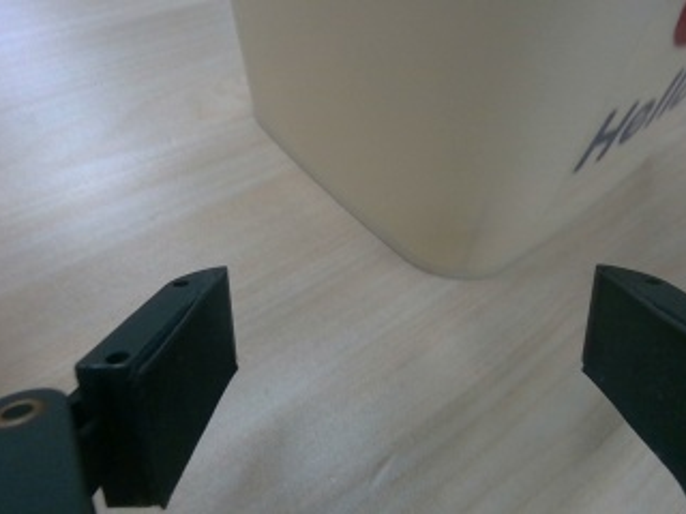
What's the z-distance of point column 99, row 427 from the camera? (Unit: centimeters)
6.6 centimeters
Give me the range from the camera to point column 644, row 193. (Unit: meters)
0.183 meters
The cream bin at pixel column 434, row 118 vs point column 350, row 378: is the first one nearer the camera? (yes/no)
yes
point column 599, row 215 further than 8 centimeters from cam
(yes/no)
yes
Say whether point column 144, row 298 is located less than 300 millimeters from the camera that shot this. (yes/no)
yes
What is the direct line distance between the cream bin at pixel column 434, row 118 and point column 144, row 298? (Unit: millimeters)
103 millimeters
